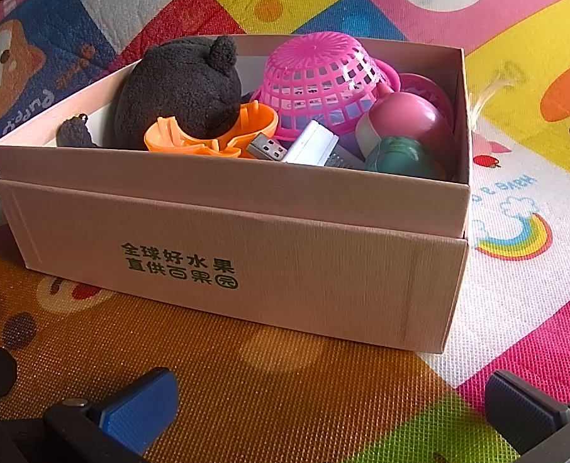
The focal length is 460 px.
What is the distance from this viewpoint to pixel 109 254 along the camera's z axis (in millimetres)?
183

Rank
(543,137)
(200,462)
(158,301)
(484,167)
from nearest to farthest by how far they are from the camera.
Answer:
(200,462) < (158,301) < (484,167) < (543,137)

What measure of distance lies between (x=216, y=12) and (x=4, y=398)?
0.332 m

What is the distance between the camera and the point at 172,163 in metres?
0.150

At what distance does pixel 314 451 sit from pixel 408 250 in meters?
0.069

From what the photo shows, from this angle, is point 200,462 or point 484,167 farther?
point 484,167

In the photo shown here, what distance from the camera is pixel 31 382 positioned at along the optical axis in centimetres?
15.8

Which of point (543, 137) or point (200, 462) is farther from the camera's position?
point (543, 137)

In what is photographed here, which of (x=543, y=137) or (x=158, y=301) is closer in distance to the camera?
(x=158, y=301)

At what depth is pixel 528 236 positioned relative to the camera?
0.218m

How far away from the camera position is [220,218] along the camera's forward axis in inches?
6.01

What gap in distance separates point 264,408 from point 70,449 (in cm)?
8.6

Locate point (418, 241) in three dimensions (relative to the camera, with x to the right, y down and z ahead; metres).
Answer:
(0.039, 0.003, 0.134)

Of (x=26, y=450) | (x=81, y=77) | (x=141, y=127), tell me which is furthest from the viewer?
(x=81, y=77)

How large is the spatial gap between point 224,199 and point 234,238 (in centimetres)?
1.4

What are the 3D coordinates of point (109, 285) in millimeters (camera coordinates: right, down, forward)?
(-78, 23, 196)

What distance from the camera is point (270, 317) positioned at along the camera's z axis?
172 mm

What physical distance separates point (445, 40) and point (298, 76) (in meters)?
0.182

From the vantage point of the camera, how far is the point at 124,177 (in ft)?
0.521

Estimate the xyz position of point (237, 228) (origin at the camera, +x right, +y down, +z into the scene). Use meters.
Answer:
(-0.016, -0.001, 0.153)

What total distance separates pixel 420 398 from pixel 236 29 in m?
0.324

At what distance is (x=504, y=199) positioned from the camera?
24.7 cm

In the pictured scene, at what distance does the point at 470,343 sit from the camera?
0.163 meters
